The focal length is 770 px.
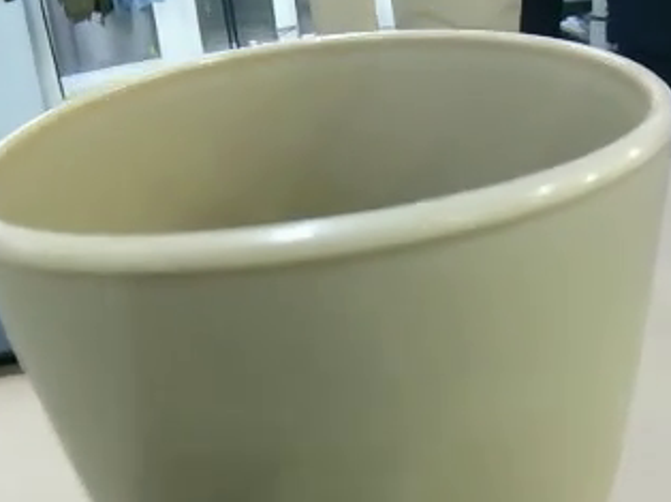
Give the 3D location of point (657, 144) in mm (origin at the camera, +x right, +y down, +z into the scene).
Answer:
(28, -10, 63)

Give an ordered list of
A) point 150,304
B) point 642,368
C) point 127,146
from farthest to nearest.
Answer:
point 642,368, point 127,146, point 150,304

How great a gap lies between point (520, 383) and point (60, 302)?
3.8 centimetres

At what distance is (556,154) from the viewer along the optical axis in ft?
0.338

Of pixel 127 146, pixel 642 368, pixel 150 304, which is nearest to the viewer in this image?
pixel 150 304

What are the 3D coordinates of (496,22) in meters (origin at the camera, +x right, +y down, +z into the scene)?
(0.093, -0.138, 0.444)

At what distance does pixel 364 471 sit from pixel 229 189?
0.215 ft

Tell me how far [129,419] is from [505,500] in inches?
1.37

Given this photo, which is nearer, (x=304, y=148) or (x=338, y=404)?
(x=338, y=404)

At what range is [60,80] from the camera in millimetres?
4015

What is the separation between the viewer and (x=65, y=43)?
3.964 meters

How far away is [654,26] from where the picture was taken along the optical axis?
203.9 centimetres

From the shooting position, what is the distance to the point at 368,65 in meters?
0.117

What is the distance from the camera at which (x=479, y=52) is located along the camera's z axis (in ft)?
0.359

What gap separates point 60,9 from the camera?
12.703 ft

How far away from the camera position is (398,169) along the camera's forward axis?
0.394 ft

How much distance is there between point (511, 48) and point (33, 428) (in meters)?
0.280

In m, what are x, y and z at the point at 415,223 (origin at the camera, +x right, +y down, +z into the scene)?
(0.005, -0.002, 0.053)

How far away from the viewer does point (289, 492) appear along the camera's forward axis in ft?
0.209

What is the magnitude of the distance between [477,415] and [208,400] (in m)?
0.022

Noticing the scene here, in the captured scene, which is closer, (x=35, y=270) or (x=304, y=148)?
(x=35, y=270)
